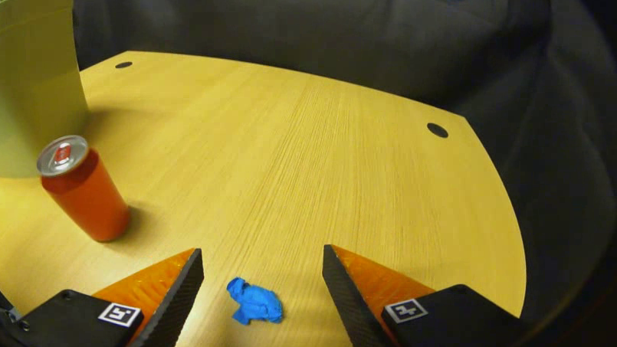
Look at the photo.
<question>What distance separates the red pop can from the camera? Round it. Write numbers in words.</question>
<answer>eleven centimetres</answer>
<question>Kindly provide the distance between the wooden table at column 293, row 156 and pixel column 116, row 156. Round it. Write numbers in words.</question>
<answer>twenty-one centimetres</answer>
<question>Estimate how far from the lens the small blue crumpled paper is. Round it. Write numbers in words.</question>
<answer>fifteen centimetres</answer>
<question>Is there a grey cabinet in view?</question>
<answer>nope</answer>
<question>Of the two, pixel column 436, row 14 and pixel column 280, row 139, which one is farther back?</question>
<answer>pixel column 436, row 14</answer>
